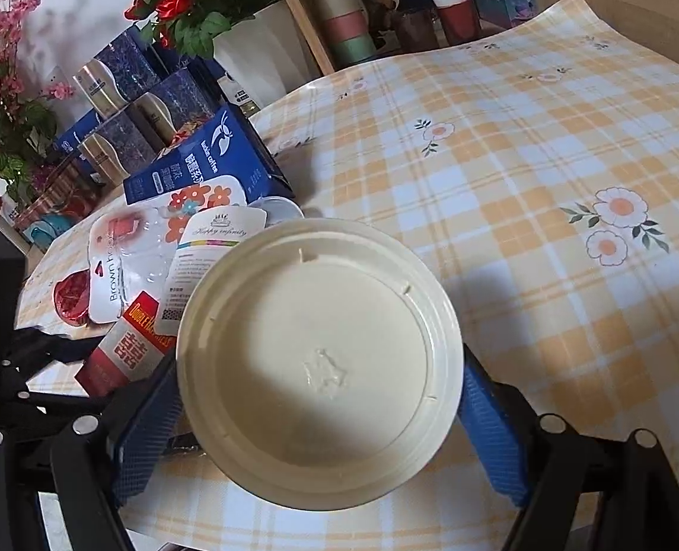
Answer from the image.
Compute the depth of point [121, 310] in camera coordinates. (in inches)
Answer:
~10.5 in.
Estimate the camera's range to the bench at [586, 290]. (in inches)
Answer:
~6.1 in.
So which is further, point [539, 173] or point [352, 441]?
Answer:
Point [539, 173].
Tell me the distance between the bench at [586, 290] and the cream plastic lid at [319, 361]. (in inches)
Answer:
~5.5 in.
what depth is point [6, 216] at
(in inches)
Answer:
~36.8 in.
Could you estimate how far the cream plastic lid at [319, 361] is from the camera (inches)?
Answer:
~4.3 in.
